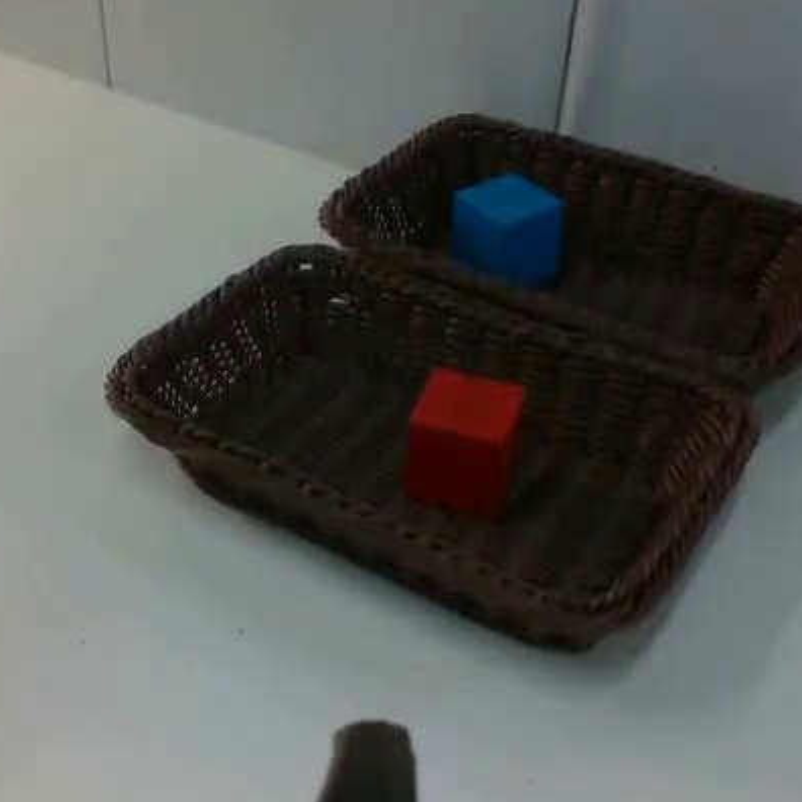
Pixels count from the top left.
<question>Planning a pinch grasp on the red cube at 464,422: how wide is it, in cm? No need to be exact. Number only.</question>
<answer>5</answer>
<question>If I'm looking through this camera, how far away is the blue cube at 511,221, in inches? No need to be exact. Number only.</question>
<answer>29</answer>
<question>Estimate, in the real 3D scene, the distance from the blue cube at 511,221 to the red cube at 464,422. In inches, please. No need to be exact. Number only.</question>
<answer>8</answer>
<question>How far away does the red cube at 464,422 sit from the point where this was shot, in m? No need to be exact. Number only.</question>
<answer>0.59</answer>
